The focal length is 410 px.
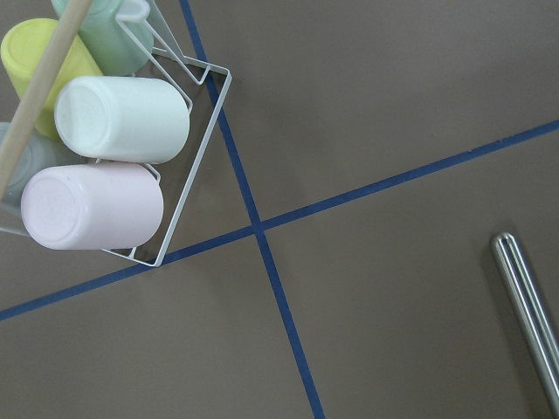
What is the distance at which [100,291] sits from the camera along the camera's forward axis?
42.9 cm

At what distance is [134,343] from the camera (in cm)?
41.7

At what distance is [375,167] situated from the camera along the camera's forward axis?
426 mm

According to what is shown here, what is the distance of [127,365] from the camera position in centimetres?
41.4

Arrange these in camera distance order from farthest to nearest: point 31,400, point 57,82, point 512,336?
point 31,400
point 512,336
point 57,82

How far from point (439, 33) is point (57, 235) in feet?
1.391

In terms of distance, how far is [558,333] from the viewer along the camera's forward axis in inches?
15.31

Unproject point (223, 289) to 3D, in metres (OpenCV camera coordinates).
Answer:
(-0.059, 0.080, 0.419)

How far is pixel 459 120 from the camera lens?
427mm

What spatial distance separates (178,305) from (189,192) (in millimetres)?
120

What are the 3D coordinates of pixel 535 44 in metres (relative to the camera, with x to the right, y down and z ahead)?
(0.275, -0.180, 0.433)

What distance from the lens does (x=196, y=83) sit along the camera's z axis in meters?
0.447

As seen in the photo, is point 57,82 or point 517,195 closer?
point 57,82

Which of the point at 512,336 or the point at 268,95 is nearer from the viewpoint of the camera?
the point at 512,336

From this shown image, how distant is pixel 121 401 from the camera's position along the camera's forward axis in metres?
0.409

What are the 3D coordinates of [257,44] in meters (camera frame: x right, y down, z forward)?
(-0.026, -0.189, 0.460)

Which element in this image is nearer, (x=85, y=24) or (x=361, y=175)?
(x=85, y=24)

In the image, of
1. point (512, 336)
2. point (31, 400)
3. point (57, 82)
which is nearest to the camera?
point (57, 82)

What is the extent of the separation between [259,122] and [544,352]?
1.168 feet

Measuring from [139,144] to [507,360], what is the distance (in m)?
0.386

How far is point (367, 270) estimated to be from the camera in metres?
0.410

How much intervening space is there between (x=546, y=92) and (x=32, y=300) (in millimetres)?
587

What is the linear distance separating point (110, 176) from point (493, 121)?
14.78 inches
